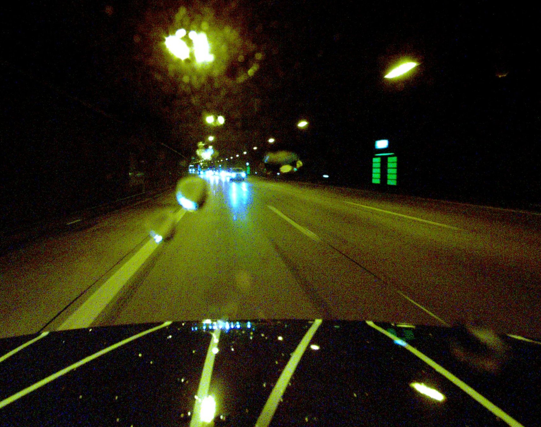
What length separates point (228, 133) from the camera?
25.6m

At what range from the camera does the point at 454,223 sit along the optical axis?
31.6 feet

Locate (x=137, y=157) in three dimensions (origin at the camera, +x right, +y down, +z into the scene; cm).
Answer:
(-846, -348, 1706)

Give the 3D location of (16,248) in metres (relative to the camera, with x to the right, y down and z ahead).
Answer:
(-5.52, 0.82, 5.65)

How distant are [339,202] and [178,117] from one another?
10856 millimetres

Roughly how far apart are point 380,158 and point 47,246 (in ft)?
64.3

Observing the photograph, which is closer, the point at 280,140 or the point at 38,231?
the point at 38,231

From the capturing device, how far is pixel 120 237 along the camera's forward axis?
7306 millimetres

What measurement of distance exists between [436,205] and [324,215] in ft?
18.7

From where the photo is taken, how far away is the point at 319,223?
9512 millimetres

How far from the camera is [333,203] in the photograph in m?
14.5

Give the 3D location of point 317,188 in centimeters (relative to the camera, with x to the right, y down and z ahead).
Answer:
(367, -212, 2510)

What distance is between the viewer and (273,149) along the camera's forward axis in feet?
153

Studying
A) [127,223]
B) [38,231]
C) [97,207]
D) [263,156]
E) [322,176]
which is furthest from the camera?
[263,156]

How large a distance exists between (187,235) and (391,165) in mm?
15780

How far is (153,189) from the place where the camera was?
22.1 m

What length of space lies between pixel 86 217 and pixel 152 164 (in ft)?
41.9

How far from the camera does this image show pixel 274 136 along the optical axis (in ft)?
91.1

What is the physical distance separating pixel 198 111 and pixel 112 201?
261 inches

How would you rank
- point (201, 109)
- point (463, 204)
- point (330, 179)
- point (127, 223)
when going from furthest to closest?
1. point (330, 179)
2. point (201, 109)
3. point (463, 204)
4. point (127, 223)

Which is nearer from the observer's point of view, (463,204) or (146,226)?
(146,226)

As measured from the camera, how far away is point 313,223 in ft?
31.1

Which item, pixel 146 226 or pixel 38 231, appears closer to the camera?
pixel 38 231
